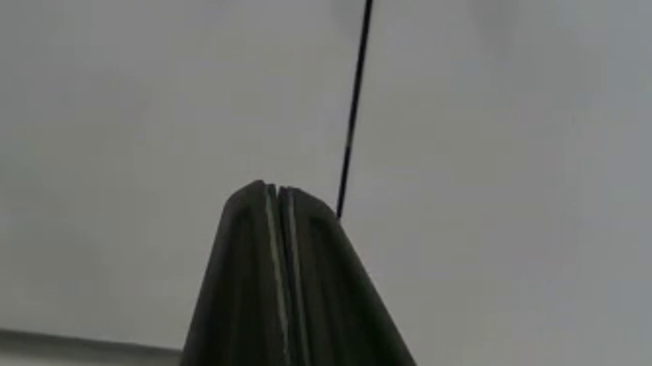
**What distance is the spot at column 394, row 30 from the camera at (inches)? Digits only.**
13.7

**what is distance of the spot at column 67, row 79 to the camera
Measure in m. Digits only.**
0.374

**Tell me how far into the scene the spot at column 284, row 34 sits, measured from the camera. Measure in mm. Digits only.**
349

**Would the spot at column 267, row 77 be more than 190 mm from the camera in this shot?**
yes

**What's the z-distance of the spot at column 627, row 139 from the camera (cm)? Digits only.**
40.3

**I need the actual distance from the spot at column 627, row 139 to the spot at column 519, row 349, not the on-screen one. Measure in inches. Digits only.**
10.1

